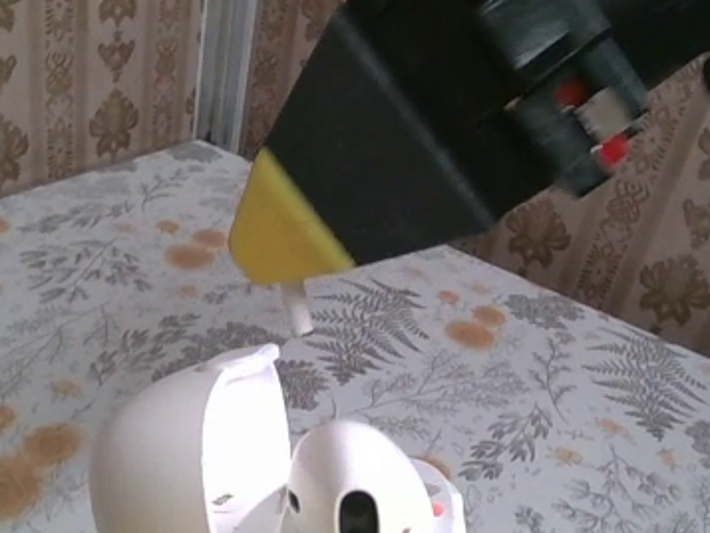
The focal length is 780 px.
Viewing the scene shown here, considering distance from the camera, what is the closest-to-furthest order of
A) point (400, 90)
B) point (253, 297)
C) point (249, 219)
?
point (400, 90)
point (249, 219)
point (253, 297)

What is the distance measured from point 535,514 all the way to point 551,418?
0.10 metres

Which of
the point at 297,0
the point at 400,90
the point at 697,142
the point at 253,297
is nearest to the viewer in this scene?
the point at 400,90

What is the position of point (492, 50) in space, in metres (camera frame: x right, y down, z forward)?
(0.027, -0.042, 0.155)

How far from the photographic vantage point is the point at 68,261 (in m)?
0.60

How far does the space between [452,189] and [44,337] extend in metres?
0.41

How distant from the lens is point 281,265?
0.20 metres

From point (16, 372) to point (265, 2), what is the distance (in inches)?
21.00

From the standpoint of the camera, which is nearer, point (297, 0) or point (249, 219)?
point (249, 219)

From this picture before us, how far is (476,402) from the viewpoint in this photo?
0.54 metres

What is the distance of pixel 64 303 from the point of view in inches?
21.75

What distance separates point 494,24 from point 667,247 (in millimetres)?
623

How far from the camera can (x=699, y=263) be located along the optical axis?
0.71 m

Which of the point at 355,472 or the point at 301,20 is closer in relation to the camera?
the point at 355,472

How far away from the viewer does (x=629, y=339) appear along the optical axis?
0.67m

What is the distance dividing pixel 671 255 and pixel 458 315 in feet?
0.73

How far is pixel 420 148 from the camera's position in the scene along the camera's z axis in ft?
0.57

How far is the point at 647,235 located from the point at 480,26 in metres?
0.62

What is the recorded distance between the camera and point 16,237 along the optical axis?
618mm

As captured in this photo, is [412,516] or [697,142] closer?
[412,516]

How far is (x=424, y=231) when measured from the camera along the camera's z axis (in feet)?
0.58

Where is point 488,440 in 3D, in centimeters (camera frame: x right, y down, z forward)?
(8.8, 11.6, 50.9)

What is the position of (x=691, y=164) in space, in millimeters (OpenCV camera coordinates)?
(295, -89, 684)
